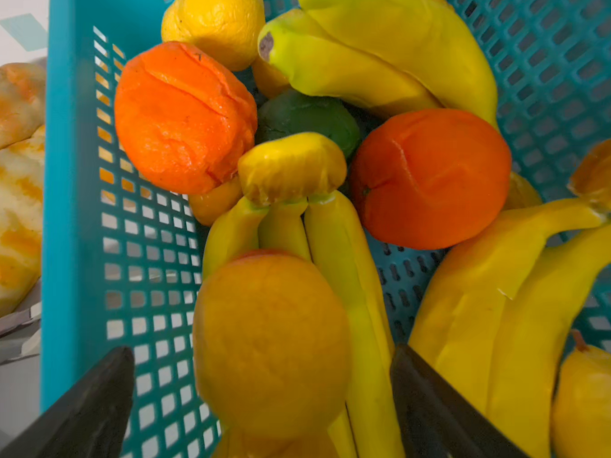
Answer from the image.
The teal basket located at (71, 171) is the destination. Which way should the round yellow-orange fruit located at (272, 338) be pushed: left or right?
left
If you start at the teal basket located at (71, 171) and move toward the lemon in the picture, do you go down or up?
up
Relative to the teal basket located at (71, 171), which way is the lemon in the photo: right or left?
right
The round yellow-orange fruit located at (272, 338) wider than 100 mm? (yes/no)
No
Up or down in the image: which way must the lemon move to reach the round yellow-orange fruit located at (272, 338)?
down
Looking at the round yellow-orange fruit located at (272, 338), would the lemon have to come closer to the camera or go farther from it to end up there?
closer
